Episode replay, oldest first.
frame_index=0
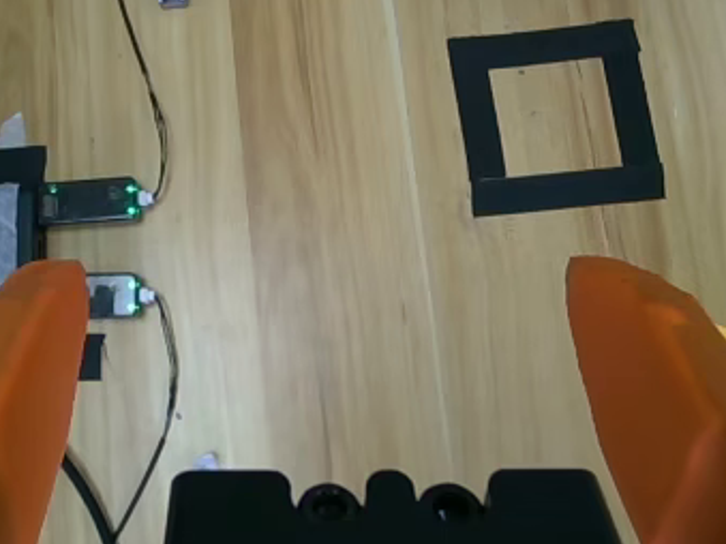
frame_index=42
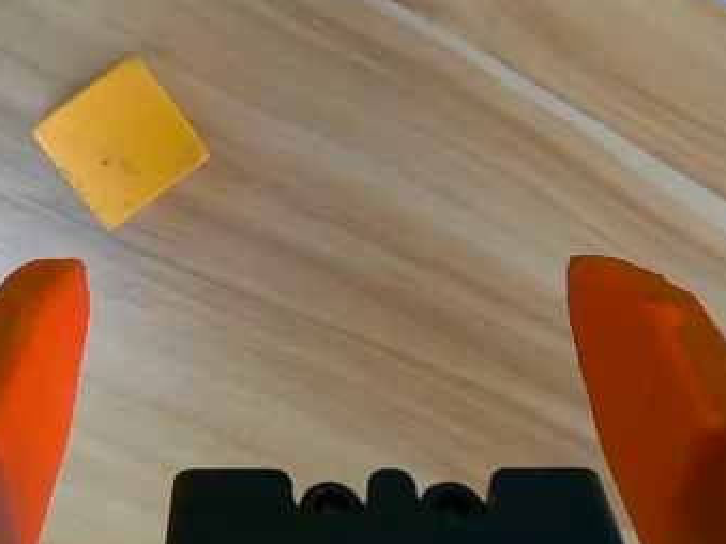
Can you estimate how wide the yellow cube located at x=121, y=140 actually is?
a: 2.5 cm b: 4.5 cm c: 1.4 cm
b: 4.5 cm
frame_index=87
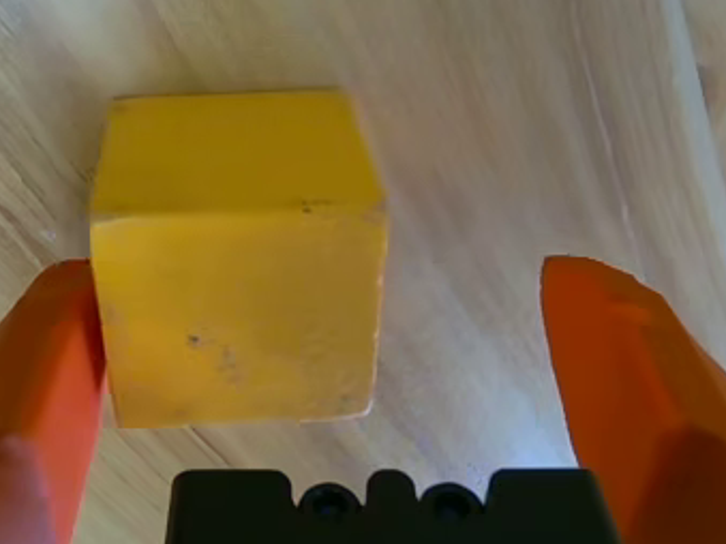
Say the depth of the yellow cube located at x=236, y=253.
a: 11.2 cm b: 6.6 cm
a: 11.2 cm
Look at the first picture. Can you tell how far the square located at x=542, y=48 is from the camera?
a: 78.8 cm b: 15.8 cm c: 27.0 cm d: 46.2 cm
d: 46.2 cm
